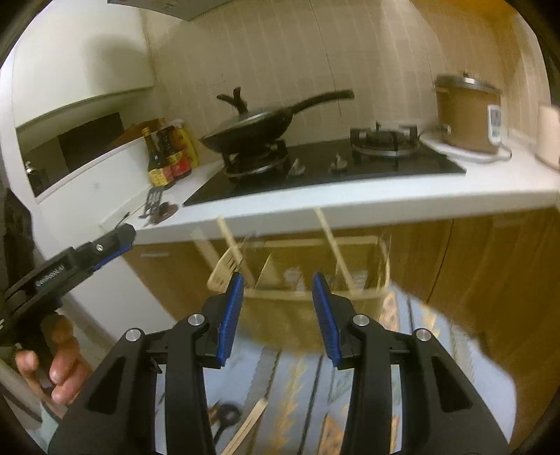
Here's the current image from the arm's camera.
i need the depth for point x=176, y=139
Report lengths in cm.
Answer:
approx. 83.7 centimetres
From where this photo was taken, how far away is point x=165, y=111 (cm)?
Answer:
approx. 86.9 centimetres
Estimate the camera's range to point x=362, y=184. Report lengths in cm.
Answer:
approx. 39.9 centimetres
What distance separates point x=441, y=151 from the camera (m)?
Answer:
approx. 0.467 metres
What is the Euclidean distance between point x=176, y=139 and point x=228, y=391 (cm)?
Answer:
approx. 95.3 centimetres
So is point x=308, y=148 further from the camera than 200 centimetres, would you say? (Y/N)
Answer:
N
